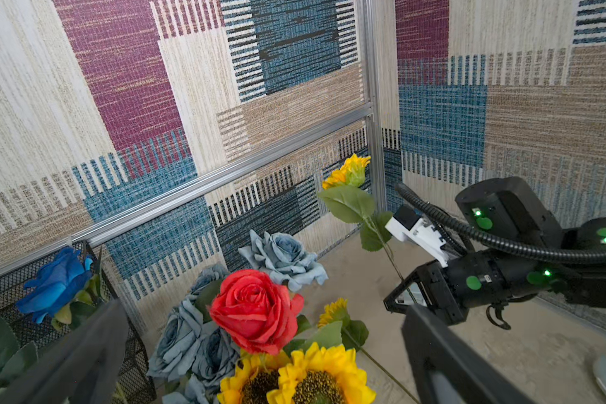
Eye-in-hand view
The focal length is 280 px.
the red rose, width
77 mm

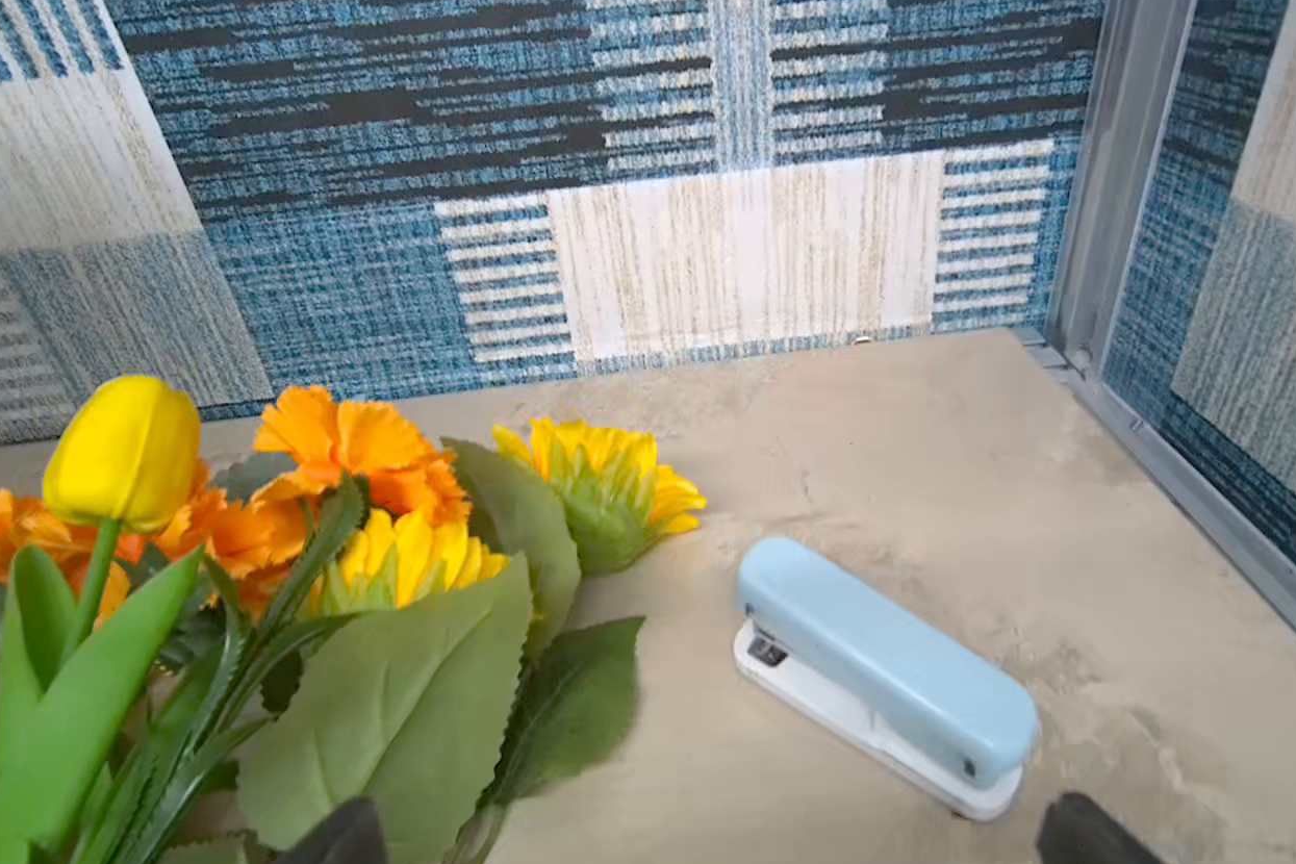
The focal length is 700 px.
the pale blue stapler, width
49 mm

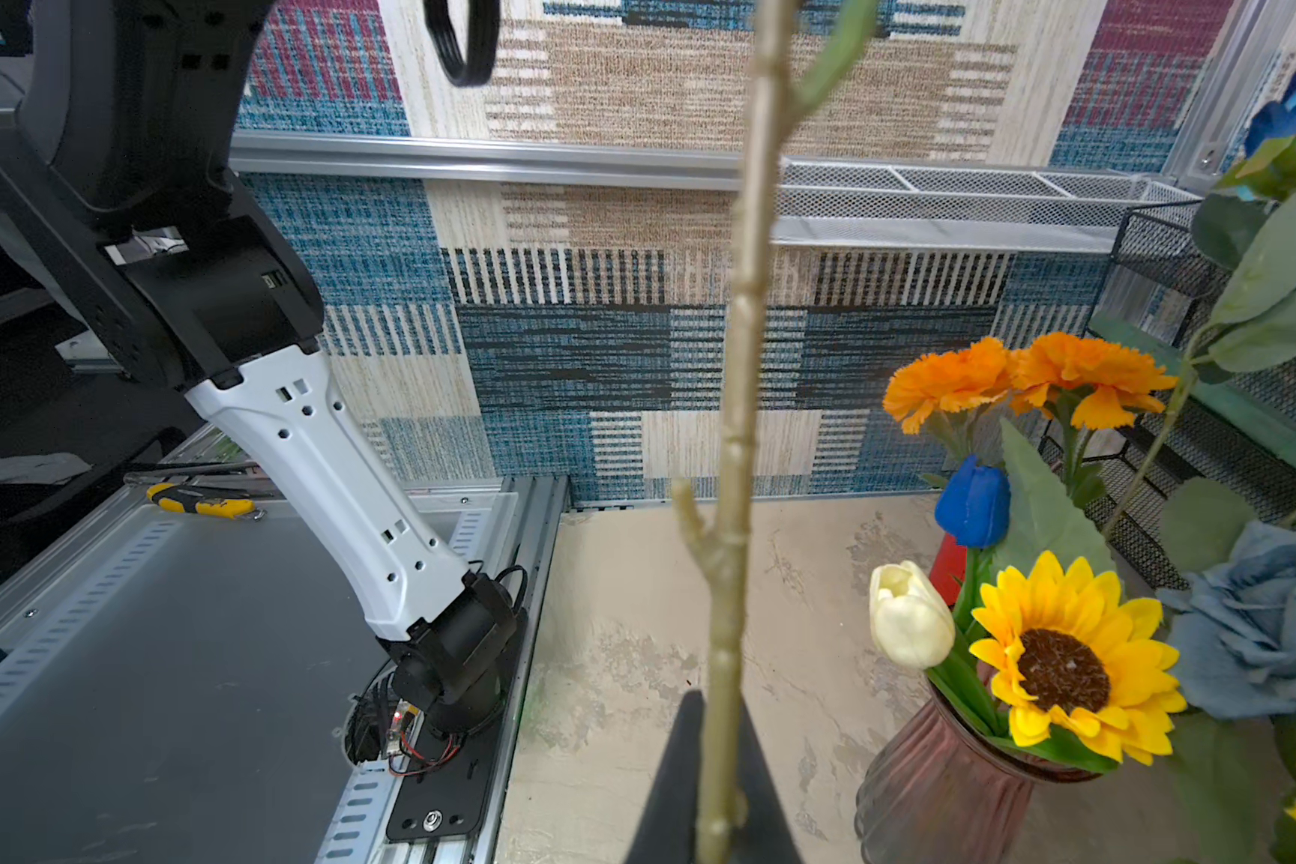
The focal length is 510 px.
the pale cream-yellow tulip, width
32 mm

